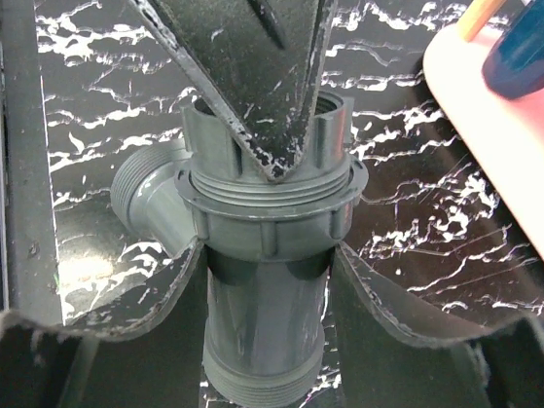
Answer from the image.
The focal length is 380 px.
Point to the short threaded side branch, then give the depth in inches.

(149, 194), 7 inches

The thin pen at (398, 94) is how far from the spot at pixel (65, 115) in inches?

The camera can't see the thin pen from here.

